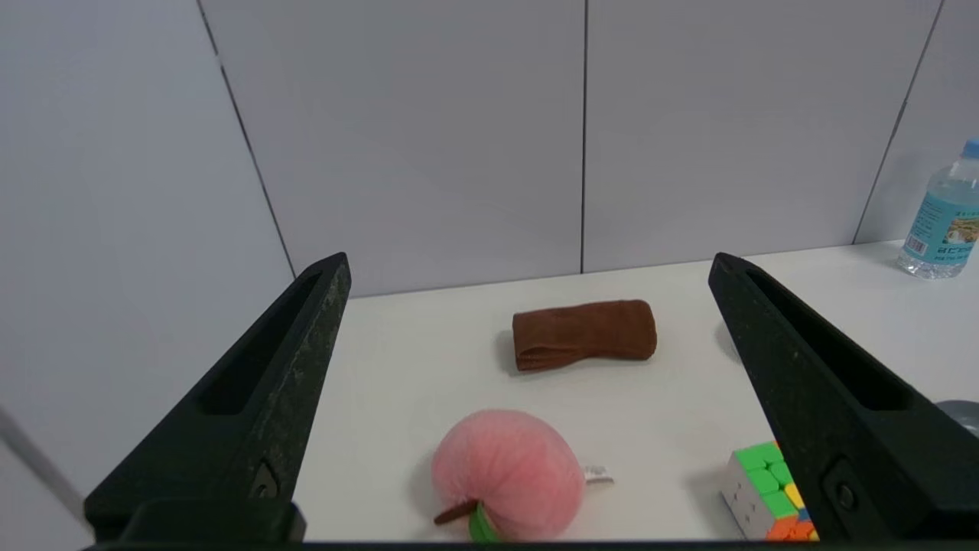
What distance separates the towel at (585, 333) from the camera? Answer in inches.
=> Approx. 21.0 in.
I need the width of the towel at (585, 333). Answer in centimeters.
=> Approx. 6.0 cm.
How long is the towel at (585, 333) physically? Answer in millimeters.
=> Approx. 155 mm.
